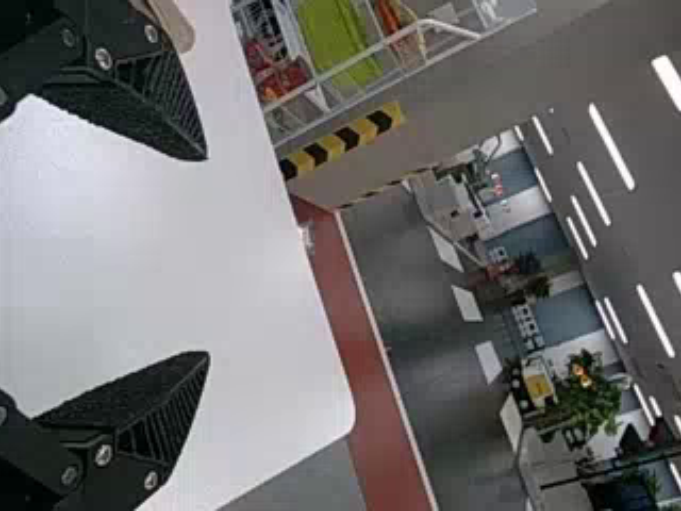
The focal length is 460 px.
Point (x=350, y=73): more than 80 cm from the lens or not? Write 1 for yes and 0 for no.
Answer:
1
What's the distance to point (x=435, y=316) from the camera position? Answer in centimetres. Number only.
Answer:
492.0
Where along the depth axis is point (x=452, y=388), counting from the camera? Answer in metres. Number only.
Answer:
4.376
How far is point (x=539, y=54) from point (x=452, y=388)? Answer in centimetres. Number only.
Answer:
318.8
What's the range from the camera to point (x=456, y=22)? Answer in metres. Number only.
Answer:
2.190
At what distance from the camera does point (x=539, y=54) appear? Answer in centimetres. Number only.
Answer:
211.6
